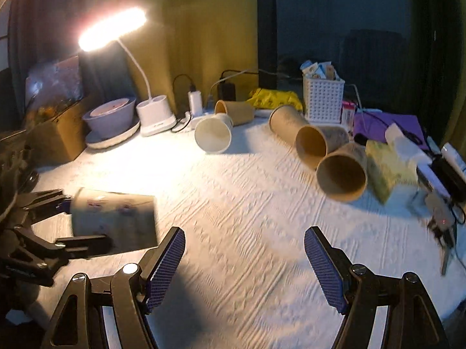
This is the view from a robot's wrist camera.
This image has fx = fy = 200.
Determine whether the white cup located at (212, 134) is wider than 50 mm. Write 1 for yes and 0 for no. 1
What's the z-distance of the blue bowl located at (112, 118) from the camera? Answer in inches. Maybe 15.7 in.
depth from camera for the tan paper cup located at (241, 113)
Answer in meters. Maybe 0.444 m.
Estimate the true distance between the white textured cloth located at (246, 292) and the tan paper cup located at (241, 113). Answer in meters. Estimated: 0.378 m.
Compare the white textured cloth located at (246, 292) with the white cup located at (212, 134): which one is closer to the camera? The nearer one is the white textured cloth.
